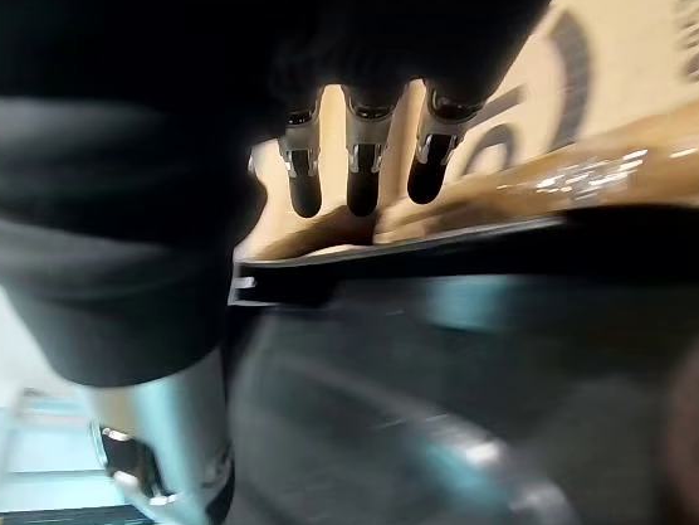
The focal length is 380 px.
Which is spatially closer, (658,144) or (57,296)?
(57,296)

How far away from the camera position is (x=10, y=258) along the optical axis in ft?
0.19

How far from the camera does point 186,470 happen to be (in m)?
0.10

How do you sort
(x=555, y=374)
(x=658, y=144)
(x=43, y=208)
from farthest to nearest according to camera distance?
(x=555, y=374) → (x=658, y=144) → (x=43, y=208)

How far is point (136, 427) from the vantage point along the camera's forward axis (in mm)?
91

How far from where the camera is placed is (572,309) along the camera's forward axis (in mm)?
148

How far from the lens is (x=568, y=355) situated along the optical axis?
0.525 feet

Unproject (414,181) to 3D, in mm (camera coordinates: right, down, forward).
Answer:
(22, -27, 130)

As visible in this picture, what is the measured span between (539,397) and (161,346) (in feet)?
0.57

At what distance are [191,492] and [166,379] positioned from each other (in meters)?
0.04

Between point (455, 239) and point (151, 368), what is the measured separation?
4.29 inches

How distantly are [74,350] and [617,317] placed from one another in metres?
0.17

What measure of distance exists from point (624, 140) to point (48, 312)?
0.17 meters

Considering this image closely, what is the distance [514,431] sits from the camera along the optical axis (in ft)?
0.62

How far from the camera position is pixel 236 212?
6.6 centimetres

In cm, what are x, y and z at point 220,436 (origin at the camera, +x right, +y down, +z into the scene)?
(-3.6, 4.8, 10.3)

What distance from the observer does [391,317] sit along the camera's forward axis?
0.595 feet

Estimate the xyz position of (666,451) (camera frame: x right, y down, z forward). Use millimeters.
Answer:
(102, 61, 124)

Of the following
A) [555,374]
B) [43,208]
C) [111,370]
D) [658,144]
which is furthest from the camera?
[555,374]

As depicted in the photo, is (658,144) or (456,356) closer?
(658,144)

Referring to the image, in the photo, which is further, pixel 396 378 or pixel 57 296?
pixel 396 378

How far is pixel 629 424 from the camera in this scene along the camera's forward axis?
13.2cm

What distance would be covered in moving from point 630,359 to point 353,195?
0.12 metres
